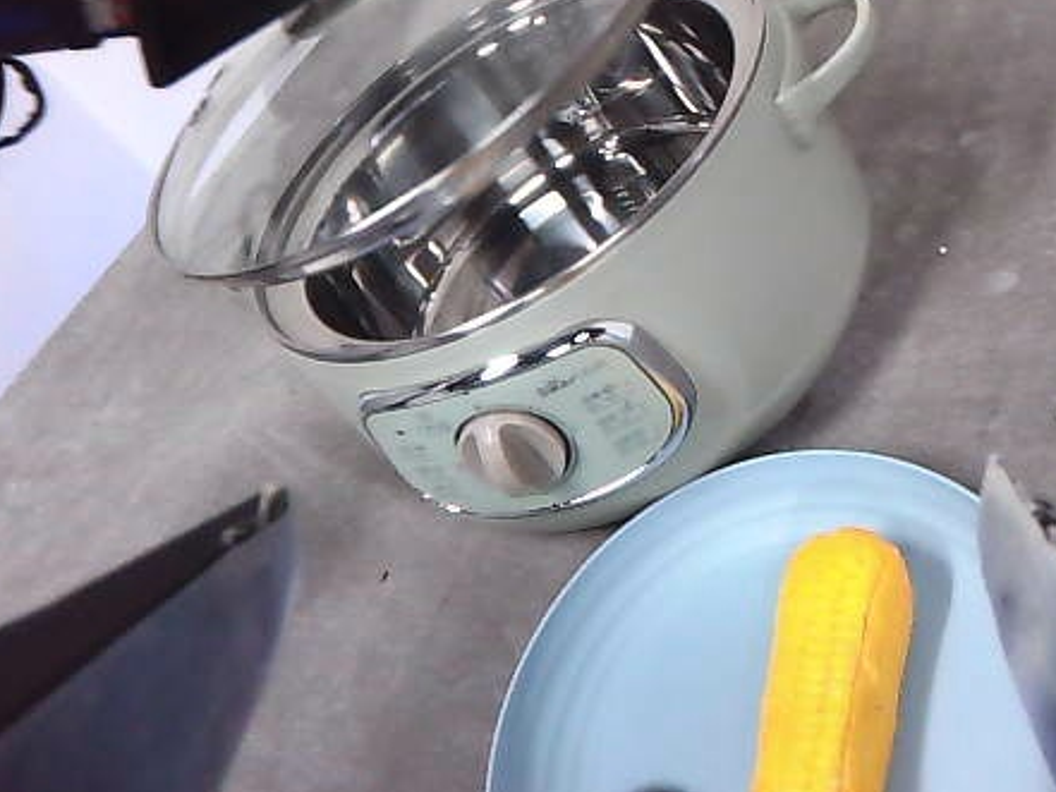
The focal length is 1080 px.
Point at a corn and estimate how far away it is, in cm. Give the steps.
Position in the image: (836, 695)
Opposite edges: (762, 700), (898, 718)
Size in the image = sqrt((898 - 762)**2 + (718 - 700)**2) = 137 px
True size ~ 4.1 cm
Distance = focal length * true size / size in the image = 1080 * 4.1 / 137 = 32.3 cm
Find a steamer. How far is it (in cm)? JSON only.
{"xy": [743, 216], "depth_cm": 37.2}
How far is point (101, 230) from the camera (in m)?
1.446
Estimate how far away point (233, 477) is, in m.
0.599
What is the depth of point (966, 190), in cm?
48.2
